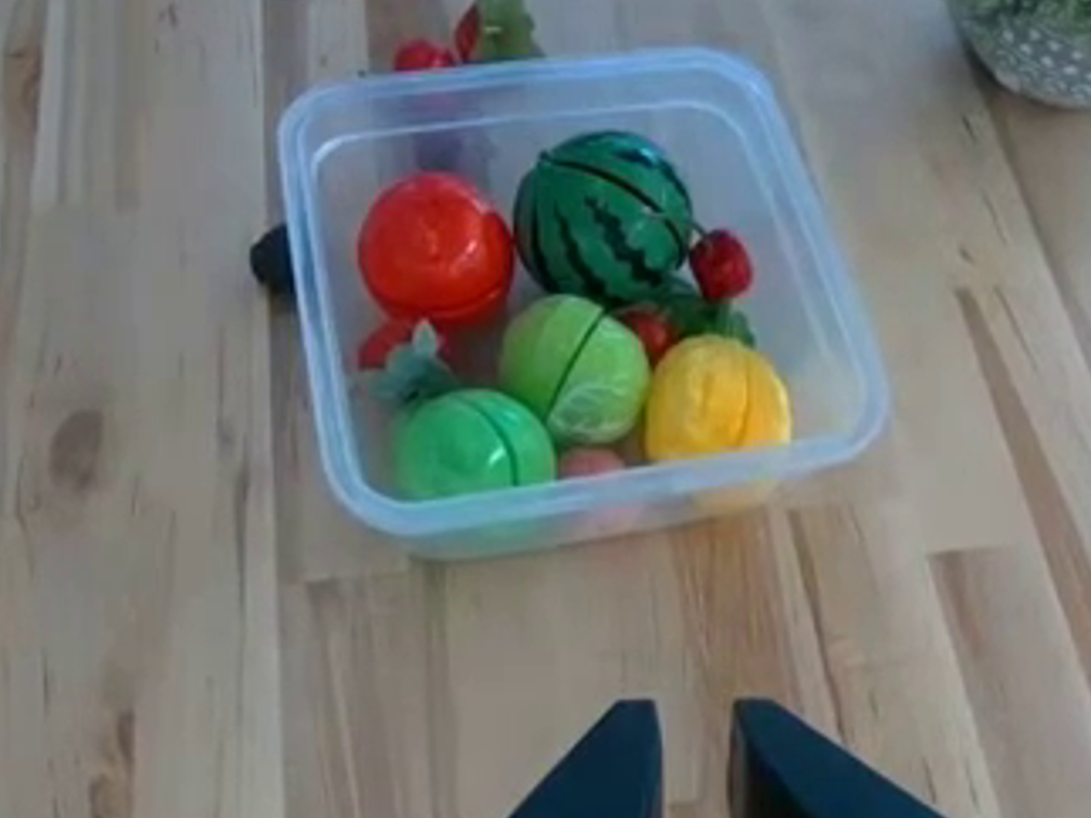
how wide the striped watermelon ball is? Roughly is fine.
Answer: 6 centimeters.
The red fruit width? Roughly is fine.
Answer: 6 centimeters.
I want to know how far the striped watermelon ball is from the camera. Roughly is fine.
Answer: 38 centimeters.
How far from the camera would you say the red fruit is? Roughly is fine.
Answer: 40 centimeters.
